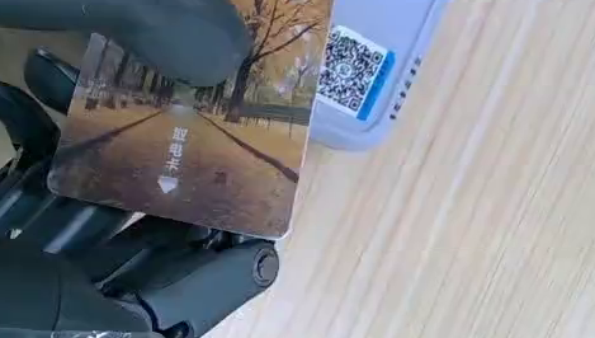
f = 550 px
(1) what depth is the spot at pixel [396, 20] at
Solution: 16.0 cm.
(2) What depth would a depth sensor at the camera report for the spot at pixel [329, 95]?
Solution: Its depth is about 16.0 cm.
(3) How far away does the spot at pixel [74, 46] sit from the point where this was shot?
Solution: 17.2 cm.
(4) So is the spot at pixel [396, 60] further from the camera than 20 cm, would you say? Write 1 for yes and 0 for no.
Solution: 0
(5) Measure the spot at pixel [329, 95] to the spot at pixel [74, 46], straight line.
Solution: Just about 8.6 cm.
